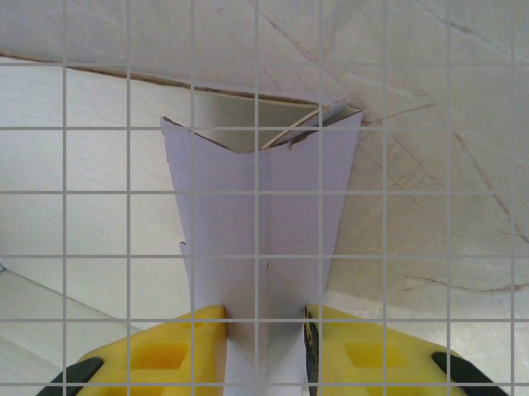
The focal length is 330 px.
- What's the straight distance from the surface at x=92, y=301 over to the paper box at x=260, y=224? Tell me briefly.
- About 5.8 in apart.
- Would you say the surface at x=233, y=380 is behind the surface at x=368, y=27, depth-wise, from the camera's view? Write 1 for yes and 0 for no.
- 1
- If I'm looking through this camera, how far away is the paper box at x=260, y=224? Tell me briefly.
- The depth is 2.6 in.
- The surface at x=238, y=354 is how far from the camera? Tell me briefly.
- 3.7 in from the camera.
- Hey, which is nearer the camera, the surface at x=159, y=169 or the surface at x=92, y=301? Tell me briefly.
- The surface at x=159, y=169, I think.
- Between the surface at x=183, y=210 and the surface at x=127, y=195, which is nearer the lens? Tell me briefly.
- The surface at x=183, y=210 is closest.
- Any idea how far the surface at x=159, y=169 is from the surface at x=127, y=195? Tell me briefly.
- Close to 0.8 in.
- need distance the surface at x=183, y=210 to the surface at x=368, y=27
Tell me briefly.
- About 2.4 in apart.
